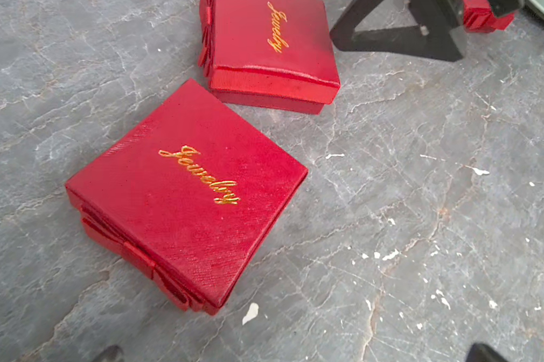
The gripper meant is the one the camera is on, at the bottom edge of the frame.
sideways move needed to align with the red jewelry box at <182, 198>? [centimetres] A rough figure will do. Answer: 5 left
